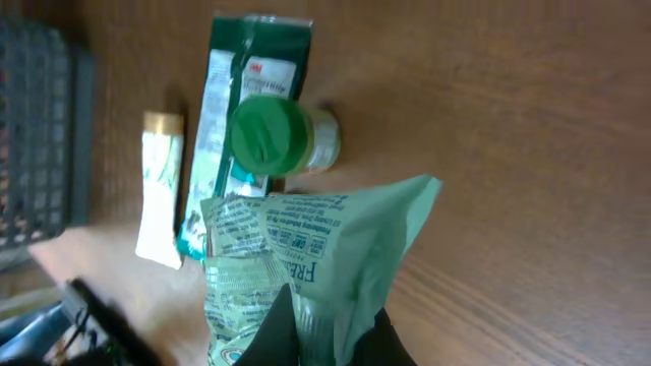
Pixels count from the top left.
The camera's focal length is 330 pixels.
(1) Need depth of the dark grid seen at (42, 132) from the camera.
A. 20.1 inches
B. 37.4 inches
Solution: A.
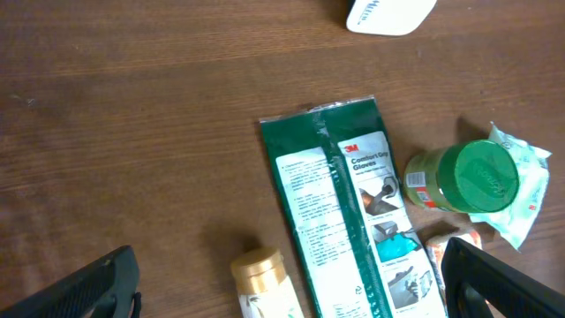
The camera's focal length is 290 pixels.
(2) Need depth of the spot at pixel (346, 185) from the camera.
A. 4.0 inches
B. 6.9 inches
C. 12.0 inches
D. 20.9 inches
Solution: C.
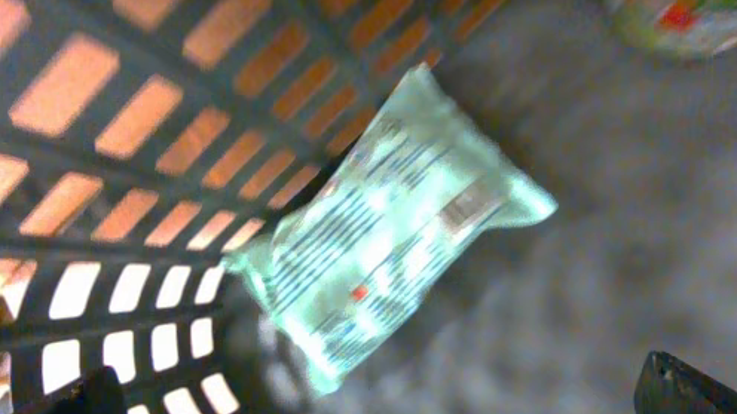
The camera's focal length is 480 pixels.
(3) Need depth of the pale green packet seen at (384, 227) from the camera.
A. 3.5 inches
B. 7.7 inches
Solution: B.
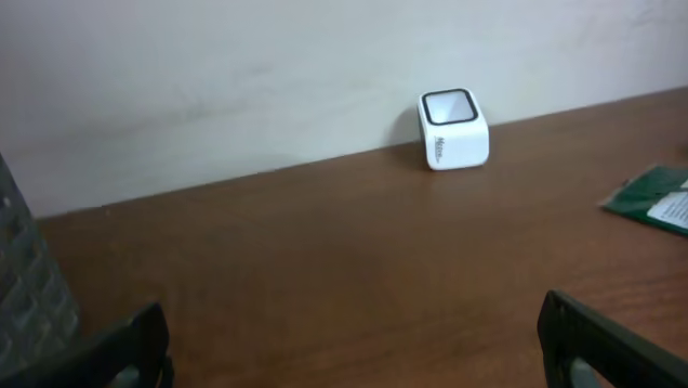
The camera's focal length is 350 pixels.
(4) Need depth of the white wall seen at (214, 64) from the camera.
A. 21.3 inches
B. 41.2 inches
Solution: A.
